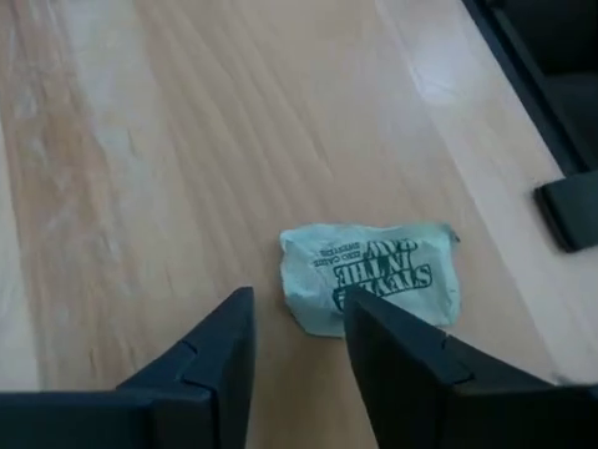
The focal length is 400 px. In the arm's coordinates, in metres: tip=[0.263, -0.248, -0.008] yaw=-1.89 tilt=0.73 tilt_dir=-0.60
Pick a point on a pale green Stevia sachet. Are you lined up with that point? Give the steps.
Pale green Stevia sachet: pixel (370, 277)
Where the gripper would land if it went straight down: (296, 299)
Offset right in the image ≈ 0.019 m
Offset up in the image ≈ 0.005 m
Image right, in the arm's axes = (cos(yaw), sin(yaw)) = (cos(-1.89), sin(-1.89)) = (-0.314, -0.949)
Image up, in the arm's axes = (-sin(yaw), cos(yaw)) = (0.949, -0.314)
Move = offset right × image right + offset up × image up = 0.019 × (-0.314, -0.949) + 0.005 × (0.949, -0.314) = (-0.001, -0.020) m
Target = tip + move = (0.263, -0.248) + (-0.001, -0.020) = (0.262, -0.268) m
Distance to move = √((-0.001)² + (-0.020)²) = 0.02002 m
Lined up (within 0.02 m)? 0.02002 ≥ 0.02, so no
